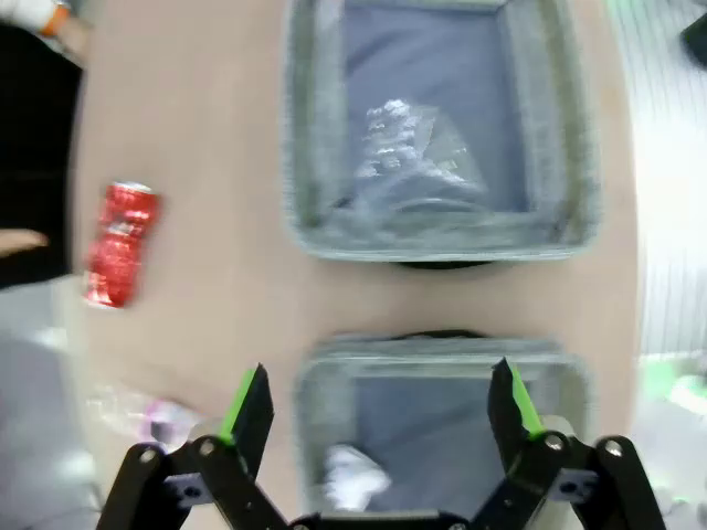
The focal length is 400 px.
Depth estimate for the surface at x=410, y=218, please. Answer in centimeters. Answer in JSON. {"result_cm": 32.5}
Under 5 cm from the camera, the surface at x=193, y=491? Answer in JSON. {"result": false}
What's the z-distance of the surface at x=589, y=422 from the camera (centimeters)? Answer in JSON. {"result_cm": 24.1}
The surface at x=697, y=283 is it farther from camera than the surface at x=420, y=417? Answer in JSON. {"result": true}
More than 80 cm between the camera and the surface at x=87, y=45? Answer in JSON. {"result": false}
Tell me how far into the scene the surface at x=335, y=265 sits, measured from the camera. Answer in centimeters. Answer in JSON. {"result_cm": 34.5}
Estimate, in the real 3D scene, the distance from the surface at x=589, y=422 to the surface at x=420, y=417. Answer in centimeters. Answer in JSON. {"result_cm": 14.9}
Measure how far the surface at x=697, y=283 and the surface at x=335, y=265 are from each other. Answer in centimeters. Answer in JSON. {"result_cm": 50.9}
